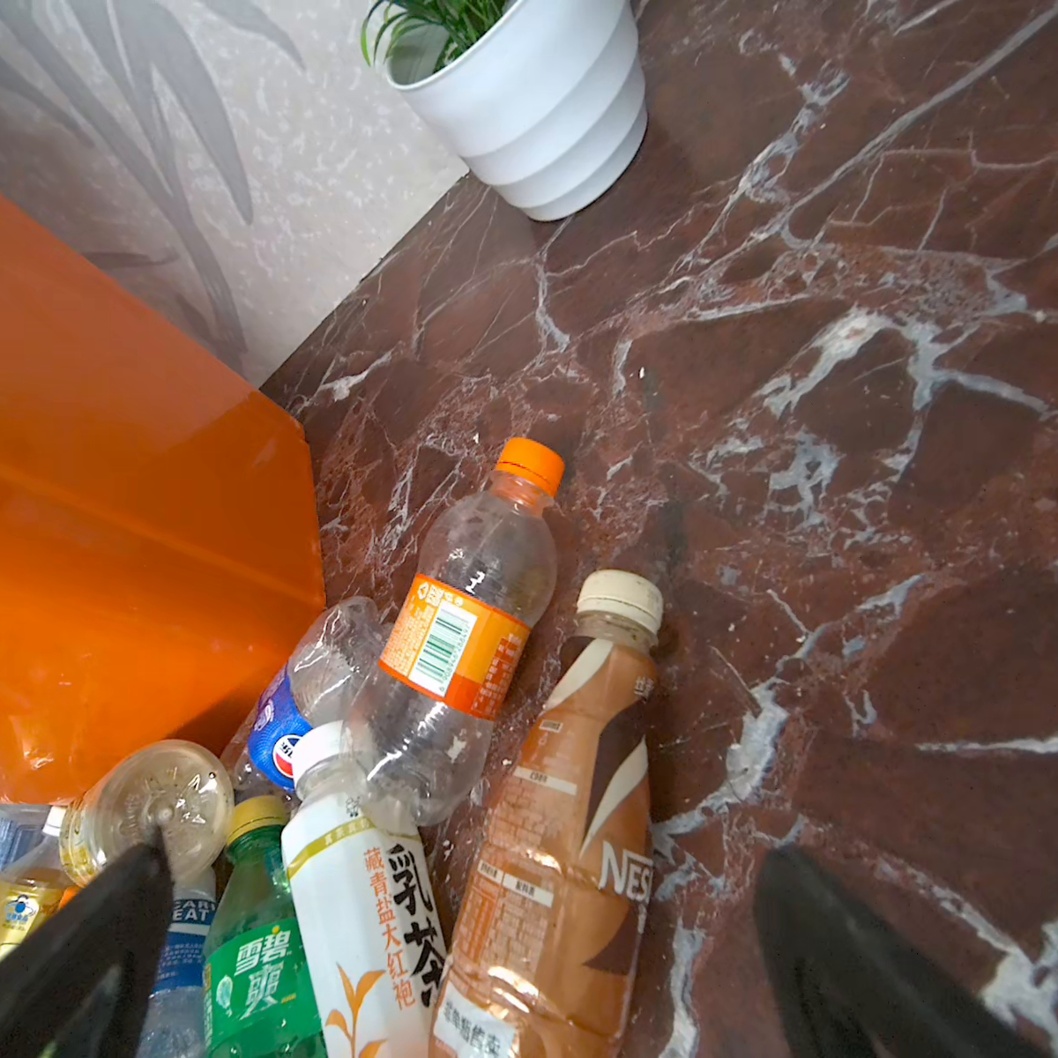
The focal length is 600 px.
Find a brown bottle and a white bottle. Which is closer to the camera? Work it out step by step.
Brown bottle: at (561, 883), depth ≈ 18.4 cm
White bottle: at (367, 912), depth ≈ 22.5 cm
Comparison: 18.4 < 22.5
Closer to the camera: brown bottle
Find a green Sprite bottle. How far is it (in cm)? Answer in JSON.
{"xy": [261, 1004], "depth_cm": 23.4}
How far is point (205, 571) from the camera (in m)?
0.321
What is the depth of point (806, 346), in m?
0.250
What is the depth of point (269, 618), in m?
0.348
